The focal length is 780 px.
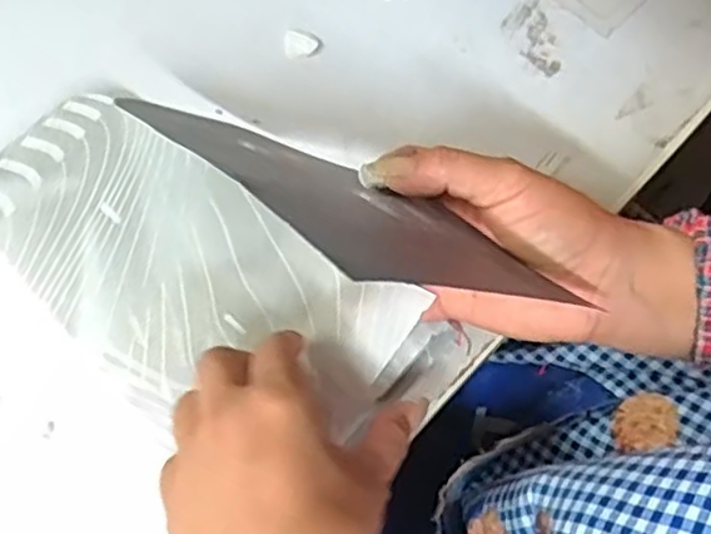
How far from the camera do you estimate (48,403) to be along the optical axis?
0.410 meters

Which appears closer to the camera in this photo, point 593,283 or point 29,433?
point 593,283

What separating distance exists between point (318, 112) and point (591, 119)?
168mm

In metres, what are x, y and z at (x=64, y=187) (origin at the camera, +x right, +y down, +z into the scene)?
(-0.158, -0.044, 0.441)

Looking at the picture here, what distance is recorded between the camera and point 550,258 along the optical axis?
33.4 cm

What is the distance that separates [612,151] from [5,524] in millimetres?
386

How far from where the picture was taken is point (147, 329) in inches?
16.02

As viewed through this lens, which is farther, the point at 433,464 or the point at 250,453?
the point at 433,464

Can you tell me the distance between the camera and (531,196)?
1.079 feet

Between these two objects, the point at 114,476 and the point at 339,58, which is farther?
the point at 339,58

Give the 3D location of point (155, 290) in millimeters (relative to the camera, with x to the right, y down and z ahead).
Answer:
(-103, 12, 415)

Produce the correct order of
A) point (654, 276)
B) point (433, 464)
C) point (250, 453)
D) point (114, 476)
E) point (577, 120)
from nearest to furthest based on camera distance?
point (250, 453) < point (654, 276) < point (114, 476) < point (577, 120) < point (433, 464)

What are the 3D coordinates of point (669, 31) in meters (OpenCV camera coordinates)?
(0.204, -0.153, 0.494)

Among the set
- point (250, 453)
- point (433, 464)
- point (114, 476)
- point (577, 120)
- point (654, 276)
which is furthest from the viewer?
point (433, 464)

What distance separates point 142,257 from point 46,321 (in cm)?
5.6

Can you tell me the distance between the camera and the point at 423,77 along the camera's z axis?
0.492m

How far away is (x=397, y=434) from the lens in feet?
1.119

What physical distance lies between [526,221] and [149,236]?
205 mm

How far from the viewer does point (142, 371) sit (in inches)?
15.62

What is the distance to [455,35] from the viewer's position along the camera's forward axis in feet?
1.640

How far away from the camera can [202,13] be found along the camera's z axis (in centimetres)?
50.6

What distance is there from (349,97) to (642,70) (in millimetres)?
186

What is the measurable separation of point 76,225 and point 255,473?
20.8 centimetres
